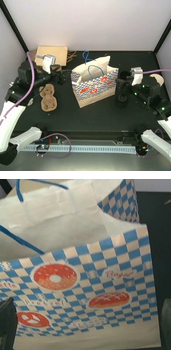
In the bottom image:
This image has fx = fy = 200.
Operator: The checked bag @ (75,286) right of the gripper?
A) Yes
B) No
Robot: B
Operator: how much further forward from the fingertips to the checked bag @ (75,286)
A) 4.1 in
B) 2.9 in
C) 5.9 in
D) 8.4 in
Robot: A
